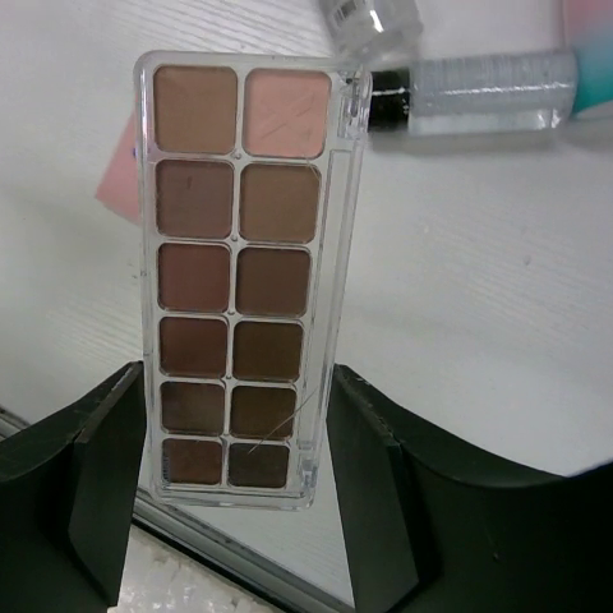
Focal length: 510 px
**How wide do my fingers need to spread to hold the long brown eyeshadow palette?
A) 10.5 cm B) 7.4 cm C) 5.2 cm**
C

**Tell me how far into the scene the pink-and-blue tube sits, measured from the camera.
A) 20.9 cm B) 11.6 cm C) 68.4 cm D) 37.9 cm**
A

